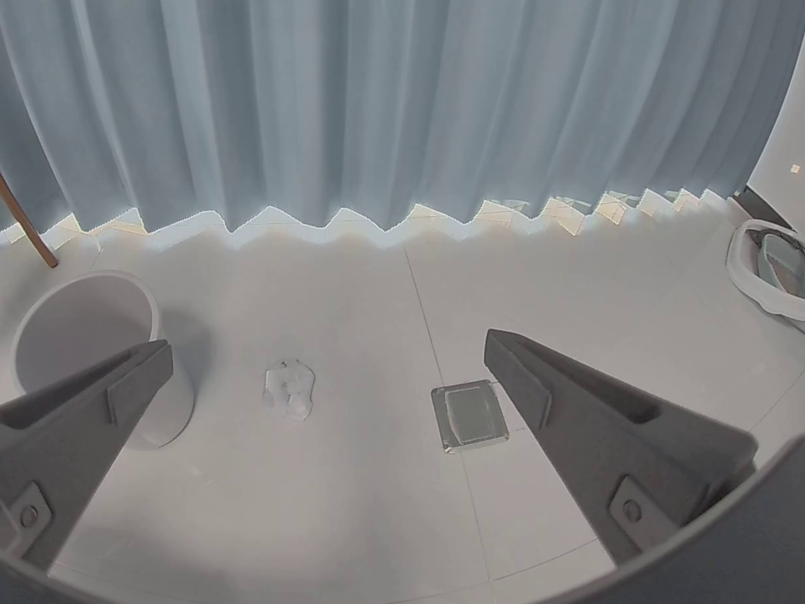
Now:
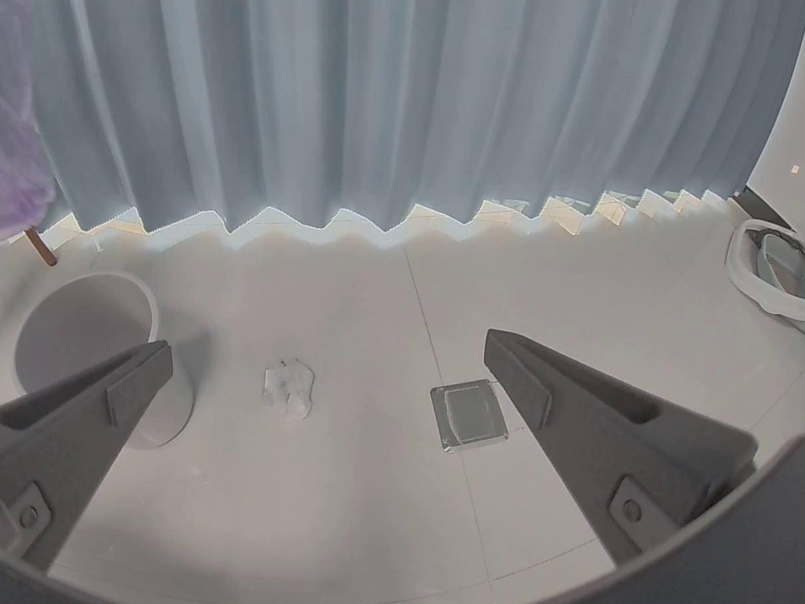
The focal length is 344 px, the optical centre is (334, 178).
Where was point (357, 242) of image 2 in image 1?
[357, 242]
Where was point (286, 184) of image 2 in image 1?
[286, 184]
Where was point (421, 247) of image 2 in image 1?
[421, 247]
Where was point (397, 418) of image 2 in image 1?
[398, 418]
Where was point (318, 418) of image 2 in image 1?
[318, 418]
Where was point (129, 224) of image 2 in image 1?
[129, 224]
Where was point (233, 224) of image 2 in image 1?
[233, 223]
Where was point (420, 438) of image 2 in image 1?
[420, 438]
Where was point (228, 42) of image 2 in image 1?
[228, 43]
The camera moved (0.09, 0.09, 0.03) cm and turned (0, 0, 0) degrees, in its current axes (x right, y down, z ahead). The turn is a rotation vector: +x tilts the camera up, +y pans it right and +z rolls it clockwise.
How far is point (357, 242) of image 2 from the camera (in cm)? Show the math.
Match in image 1: (357, 242)
Lens distortion: small
Corrected for the turn = (357, 242) rotated by (0, 0, 0) degrees = (357, 242)
Shift in x = 357 - 357 = 0 px, too small to triangulate
Depth ≈ 85.2 cm
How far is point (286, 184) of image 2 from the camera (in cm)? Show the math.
Match in image 1: (286, 184)
Lens distortion: small
Corrected for the turn = (286, 184) rotated by (0, 0, 0) degrees = (286, 184)
Shift in x = 286 - 286 = 0 px, too small to triangulate
Depth ≈ 83.8 cm
